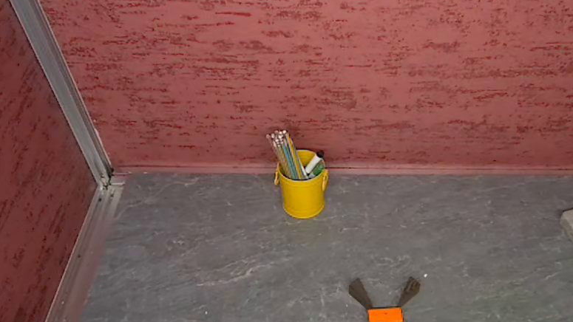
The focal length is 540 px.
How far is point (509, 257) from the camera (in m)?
1.090
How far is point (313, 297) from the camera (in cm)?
102.5
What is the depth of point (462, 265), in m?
1.076
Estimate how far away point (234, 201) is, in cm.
118.7
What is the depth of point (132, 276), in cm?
105.2
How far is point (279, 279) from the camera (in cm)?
105.2
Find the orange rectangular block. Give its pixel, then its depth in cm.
(376, 315), 97.0 cm
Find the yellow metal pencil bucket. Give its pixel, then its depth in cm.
(303, 199), 111.9 cm
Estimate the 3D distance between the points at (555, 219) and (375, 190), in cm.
39.2
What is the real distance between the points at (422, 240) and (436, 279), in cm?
10.1
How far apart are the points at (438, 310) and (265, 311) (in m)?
0.327
